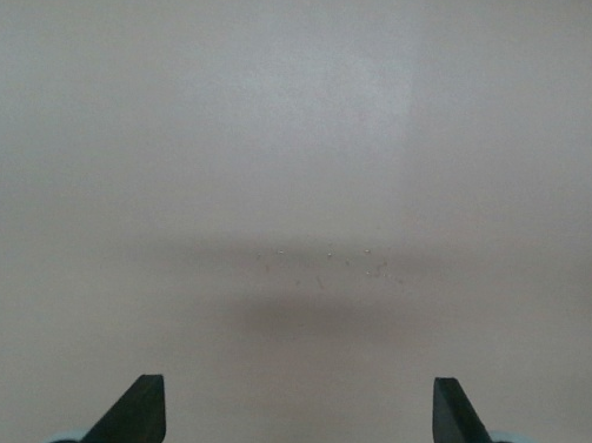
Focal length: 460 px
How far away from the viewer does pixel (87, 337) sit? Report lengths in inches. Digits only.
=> 24.3
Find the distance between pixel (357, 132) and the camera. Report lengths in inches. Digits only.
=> 21.9
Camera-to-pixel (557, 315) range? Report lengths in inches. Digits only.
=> 22.6
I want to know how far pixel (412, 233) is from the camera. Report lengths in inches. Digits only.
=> 22.4
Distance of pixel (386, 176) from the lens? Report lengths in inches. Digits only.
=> 22.1
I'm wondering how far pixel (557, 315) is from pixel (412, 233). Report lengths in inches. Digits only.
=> 8.8
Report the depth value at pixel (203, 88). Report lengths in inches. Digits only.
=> 22.1
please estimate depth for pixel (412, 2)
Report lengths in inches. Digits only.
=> 20.9
